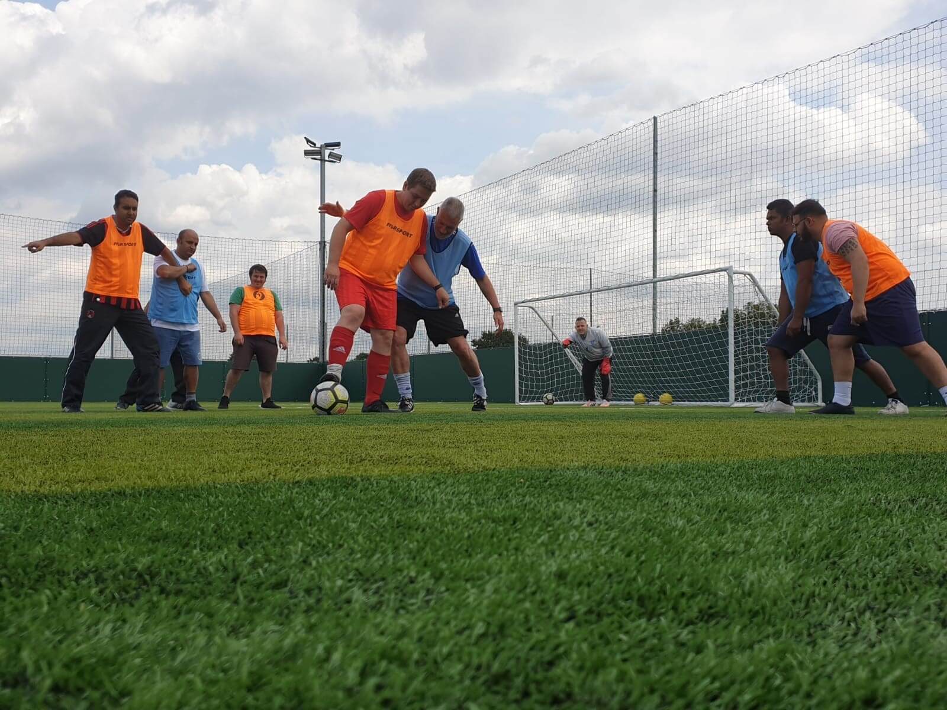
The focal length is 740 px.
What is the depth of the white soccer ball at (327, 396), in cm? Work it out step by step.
Edge pixels: (309, 398), (349, 398)
Actual span ≈ 29.9 cm
Span in pixels = 349 - 309 = 40 px
Distance from the camera = focal length × actual span / span in pixels = 740 × 29.9 / 40 = 553.1 cm
